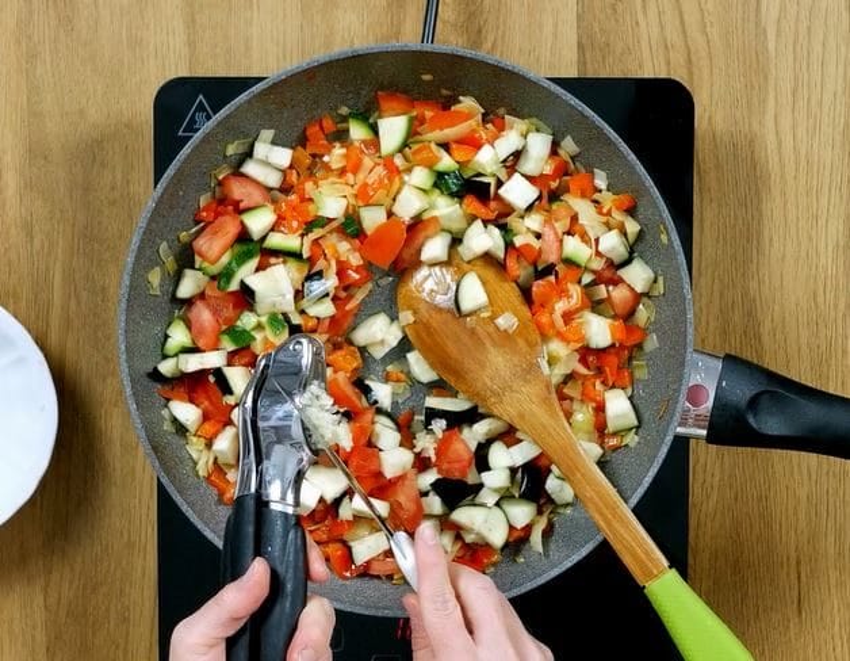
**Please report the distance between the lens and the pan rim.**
28.5 inches

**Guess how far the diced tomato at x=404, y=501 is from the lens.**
30.4 inches

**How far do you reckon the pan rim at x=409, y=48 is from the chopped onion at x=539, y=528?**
9.9 inches

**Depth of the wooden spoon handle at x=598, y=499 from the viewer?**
28.2 inches

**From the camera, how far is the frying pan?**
29.8 inches

